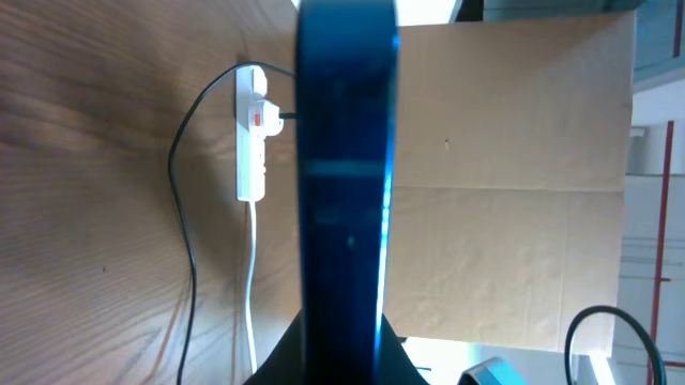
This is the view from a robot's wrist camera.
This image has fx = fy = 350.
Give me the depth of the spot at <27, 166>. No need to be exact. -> ~23 cm
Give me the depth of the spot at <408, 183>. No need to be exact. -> ~90 cm
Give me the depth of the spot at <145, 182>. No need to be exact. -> ~33 cm
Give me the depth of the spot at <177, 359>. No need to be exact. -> ~39 cm
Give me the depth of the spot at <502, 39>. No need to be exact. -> ~81 cm
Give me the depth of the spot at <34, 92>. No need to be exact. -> ~23 cm
